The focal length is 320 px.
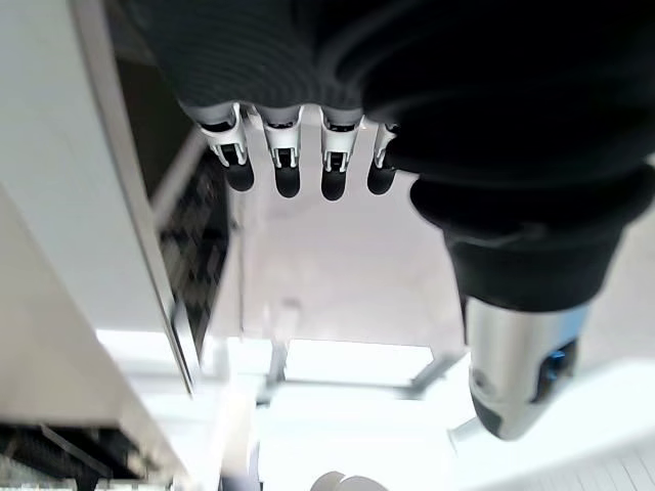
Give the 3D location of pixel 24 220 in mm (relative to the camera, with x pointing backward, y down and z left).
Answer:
(-142, -20, 139)

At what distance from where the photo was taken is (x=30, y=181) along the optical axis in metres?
0.139

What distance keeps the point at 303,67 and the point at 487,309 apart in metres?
0.062

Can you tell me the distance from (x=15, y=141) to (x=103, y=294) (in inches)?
4.08

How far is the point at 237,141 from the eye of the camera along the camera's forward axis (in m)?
0.138

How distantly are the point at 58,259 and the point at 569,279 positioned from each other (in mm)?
213

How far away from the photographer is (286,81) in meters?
0.073

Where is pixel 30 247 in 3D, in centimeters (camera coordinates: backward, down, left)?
(-15.3, -0.8, 14.7)

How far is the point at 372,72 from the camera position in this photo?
0.059 meters

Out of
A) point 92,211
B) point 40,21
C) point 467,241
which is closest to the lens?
point 467,241

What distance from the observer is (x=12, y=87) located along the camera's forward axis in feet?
0.405

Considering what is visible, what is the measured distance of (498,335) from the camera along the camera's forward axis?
2.37 inches

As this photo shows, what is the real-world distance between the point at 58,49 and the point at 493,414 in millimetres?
210

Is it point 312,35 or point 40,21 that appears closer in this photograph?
point 312,35

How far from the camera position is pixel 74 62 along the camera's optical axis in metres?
0.146

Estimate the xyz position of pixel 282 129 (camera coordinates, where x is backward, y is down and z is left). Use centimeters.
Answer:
(-14.3, -6.0, 2.4)

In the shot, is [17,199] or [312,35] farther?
[17,199]

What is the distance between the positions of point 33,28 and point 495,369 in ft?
0.656

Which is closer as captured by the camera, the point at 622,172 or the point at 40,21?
the point at 622,172

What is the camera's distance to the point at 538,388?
0.197 feet

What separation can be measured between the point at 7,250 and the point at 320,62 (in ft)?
0.593

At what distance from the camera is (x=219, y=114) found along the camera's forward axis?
10.3 cm

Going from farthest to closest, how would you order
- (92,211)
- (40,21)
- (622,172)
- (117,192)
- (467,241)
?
(117,192) → (92,211) → (40,21) → (467,241) → (622,172)
